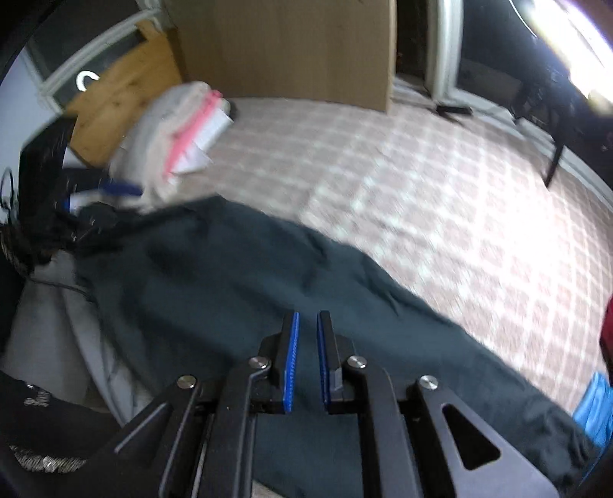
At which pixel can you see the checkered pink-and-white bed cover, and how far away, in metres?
(441, 214), 0.229 metres

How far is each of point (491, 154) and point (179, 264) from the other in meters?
0.47

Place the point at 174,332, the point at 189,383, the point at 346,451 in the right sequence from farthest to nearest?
the point at 174,332 > the point at 346,451 > the point at 189,383

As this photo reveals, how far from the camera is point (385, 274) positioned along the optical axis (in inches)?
8.42

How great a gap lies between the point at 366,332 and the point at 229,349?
12.9 cm

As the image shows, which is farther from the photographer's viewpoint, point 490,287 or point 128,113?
point 128,113

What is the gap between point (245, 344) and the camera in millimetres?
207

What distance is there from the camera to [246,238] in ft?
0.88

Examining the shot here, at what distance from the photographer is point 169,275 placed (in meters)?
0.27

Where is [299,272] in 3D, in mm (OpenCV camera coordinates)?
(-8, 17, 237)

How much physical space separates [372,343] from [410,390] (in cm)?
12.5

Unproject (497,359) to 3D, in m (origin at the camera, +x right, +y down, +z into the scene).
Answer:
(0.178, 0.098, 0.150)

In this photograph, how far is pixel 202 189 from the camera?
12.95 inches

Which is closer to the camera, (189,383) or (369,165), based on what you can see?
(189,383)

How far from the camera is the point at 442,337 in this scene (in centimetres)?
17.7

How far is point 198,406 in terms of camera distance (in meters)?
0.06

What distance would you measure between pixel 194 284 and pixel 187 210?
122 mm

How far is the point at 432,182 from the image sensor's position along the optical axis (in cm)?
24.9
